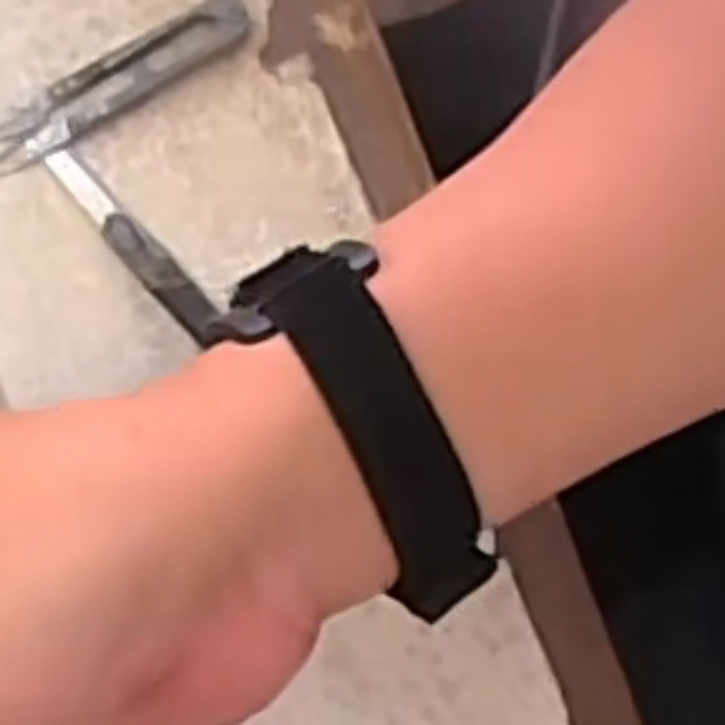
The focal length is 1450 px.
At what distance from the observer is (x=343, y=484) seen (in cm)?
29.6

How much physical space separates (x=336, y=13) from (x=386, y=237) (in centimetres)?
19.9

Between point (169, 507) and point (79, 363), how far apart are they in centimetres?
20.6

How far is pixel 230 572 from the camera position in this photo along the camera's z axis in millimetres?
285

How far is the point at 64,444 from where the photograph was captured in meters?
0.284

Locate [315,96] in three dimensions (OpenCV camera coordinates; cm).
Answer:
(-1.5, -8.9, 48.5)

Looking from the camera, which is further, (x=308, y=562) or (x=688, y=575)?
(x=688, y=575)

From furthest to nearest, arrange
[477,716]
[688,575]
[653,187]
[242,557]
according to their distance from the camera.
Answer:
1. [688,575]
2. [477,716]
3. [653,187]
4. [242,557]

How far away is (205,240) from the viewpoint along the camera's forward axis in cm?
48.2

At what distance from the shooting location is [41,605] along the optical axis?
0.864 ft

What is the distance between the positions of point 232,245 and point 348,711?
155mm

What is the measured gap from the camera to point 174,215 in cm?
48.4

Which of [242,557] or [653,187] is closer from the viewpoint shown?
[242,557]

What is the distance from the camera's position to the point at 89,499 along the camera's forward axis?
27.3cm

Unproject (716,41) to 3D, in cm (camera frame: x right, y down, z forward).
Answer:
(8.5, -7.7, 33.9)

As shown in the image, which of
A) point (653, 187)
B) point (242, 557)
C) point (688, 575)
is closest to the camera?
point (242, 557)

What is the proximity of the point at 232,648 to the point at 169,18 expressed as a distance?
0.272 metres

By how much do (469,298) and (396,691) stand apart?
157 millimetres

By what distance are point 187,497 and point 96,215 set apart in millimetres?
221

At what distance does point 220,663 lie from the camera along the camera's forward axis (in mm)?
293

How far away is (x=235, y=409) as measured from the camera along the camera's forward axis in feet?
0.943

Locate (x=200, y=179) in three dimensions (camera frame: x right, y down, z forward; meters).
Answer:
(-0.053, -0.061, 0.487)
